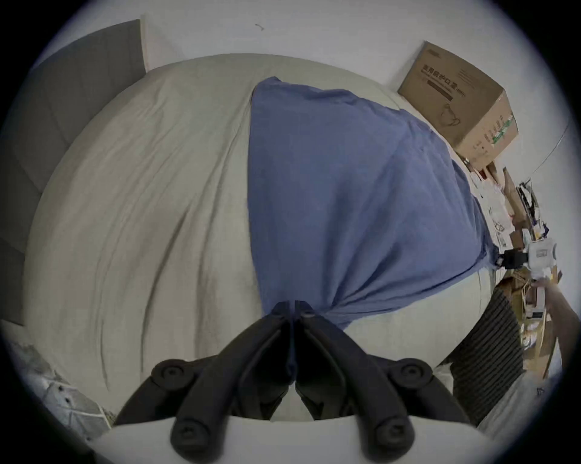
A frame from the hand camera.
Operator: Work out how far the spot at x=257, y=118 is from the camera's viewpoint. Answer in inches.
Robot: I'd estimate 8.8 inches.
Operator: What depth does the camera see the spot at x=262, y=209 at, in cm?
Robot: 17.4 centimeters, roughly.
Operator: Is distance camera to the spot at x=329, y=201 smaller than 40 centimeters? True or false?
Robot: True
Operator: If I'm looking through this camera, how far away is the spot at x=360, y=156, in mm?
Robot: Maybe 219 millimeters.
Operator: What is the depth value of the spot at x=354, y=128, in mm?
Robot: Maybe 246 millimeters.
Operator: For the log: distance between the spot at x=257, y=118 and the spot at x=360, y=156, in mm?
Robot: Around 166 millimeters, point to point.
